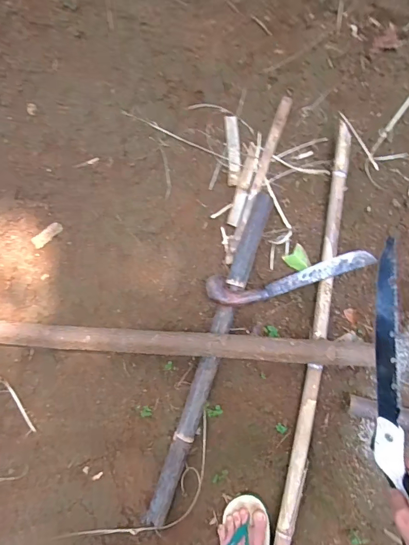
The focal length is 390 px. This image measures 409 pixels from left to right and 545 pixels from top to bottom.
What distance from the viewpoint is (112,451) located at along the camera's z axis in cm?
95.4

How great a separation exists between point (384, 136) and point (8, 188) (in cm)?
94.4

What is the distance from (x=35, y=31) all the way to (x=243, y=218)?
0.72m

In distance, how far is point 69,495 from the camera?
945 millimetres

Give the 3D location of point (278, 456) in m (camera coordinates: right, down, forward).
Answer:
(0.176, 0.434, 0.924)

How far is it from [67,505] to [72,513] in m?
0.02

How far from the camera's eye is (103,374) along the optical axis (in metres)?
0.96

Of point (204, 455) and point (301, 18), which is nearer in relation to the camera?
point (204, 455)

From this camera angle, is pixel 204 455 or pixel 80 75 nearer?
pixel 204 455

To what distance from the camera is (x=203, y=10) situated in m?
1.00

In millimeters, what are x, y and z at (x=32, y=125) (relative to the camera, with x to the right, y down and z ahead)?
(-440, -375, 999)

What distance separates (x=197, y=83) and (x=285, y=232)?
0.45m

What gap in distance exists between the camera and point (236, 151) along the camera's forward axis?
3.207ft

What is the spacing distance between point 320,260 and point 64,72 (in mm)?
805

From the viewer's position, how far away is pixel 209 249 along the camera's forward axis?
958mm

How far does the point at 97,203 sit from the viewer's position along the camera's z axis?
97.4 cm

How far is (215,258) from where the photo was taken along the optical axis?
0.96 metres

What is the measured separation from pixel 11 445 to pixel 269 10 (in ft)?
4.17

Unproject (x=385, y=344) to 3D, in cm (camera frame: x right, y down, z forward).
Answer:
(27.6, 11.0, 59.7)

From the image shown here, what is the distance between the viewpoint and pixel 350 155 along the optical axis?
94.0 cm
